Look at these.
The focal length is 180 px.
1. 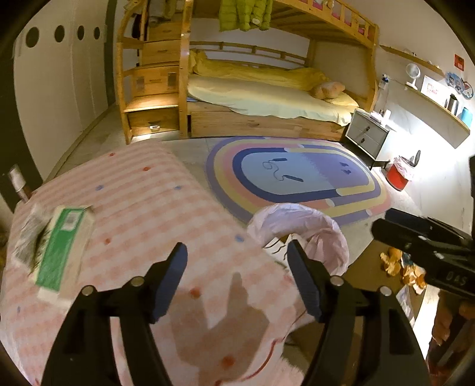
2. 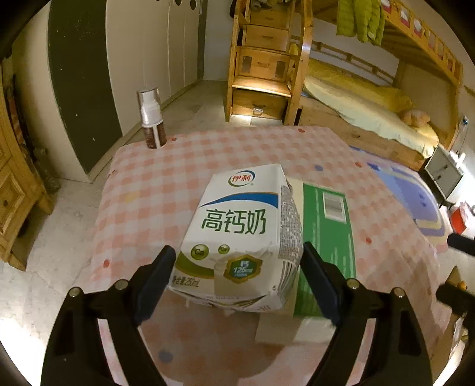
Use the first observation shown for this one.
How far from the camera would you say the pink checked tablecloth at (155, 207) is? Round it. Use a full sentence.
From the lens, the pink checked tablecloth at (155, 207) is about 10 in away.
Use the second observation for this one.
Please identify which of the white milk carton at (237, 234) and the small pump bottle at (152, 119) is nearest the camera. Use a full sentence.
In the comparison between the white milk carton at (237, 234) and the small pump bottle at (152, 119), the closer to the camera is the white milk carton.
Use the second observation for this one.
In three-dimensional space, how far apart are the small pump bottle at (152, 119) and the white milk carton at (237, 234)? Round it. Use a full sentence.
The Euclidean distance from the small pump bottle at (152, 119) to the white milk carton at (237, 234) measures 8 in.
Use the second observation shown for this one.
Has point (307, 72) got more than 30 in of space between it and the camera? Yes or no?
yes
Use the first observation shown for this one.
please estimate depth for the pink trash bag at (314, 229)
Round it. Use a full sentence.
Looking through the camera, the pink trash bag at (314, 229) is about 20 in away.
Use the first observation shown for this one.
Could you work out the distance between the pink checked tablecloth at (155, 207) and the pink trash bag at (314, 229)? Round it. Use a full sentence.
The distance separating the pink checked tablecloth at (155, 207) and the pink trash bag at (314, 229) is roughly 18 in.
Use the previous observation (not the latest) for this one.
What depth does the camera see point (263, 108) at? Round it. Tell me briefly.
The depth of point (263, 108) is 48 in.
